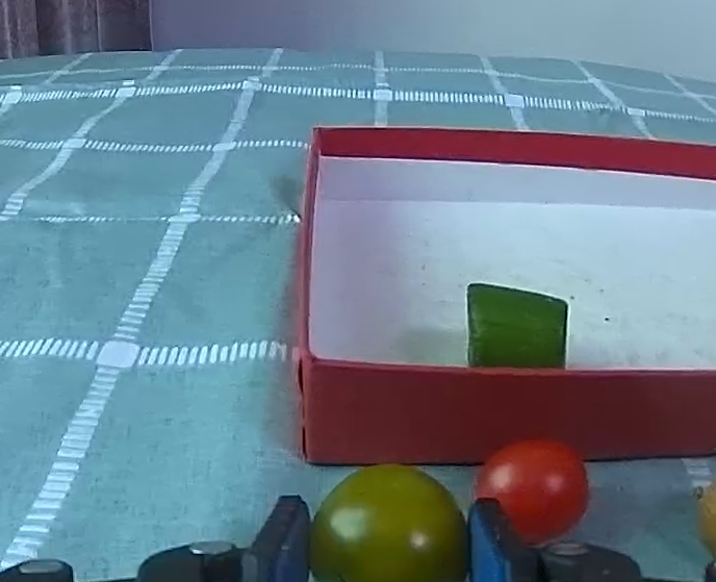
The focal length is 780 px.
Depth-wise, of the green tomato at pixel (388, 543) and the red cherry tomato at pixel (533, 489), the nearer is the green tomato.
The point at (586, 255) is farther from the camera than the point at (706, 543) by 14.5 centimetres.
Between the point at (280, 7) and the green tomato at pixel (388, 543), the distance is 123.1 centimetres.
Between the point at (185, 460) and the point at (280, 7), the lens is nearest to the point at (185, 460).
